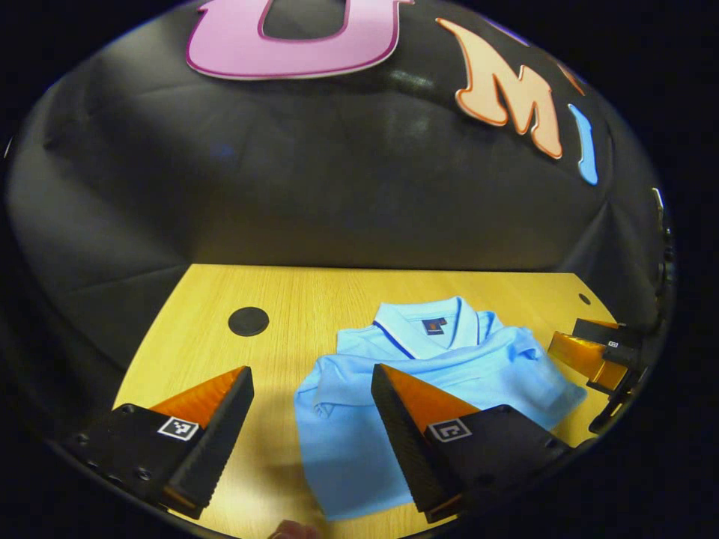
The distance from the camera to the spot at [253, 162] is 24.6 centimeters.
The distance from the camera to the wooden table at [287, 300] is 29.4 centimeters.
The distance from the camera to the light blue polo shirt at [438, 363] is 24.2 centimeters.
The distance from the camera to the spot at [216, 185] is 25.1 centimeters.
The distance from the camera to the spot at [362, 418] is 17.9 centimeters.
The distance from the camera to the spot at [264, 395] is 17.8 centimeters.
